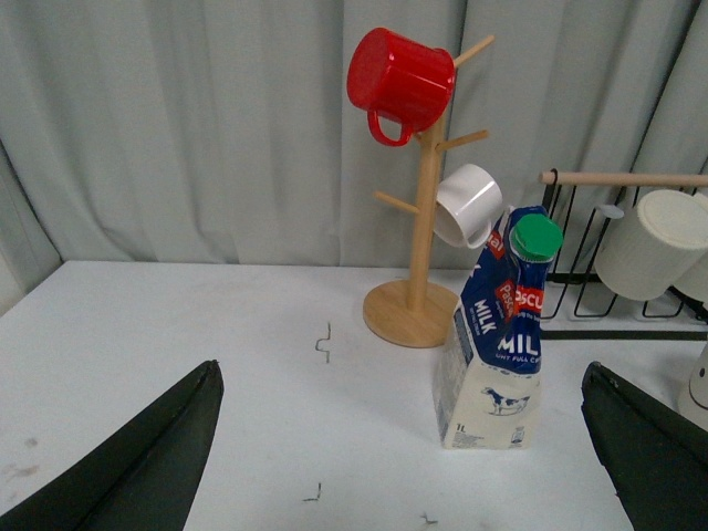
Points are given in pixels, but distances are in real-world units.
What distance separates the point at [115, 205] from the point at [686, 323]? 0.736 m
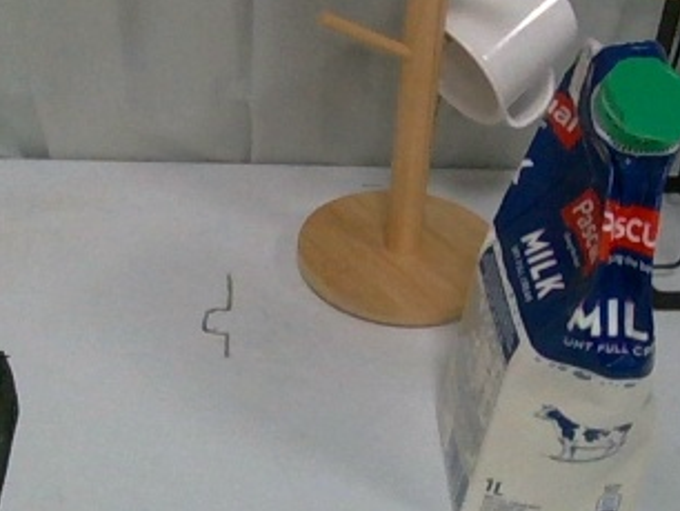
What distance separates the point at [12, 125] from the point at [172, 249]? 0.160 m
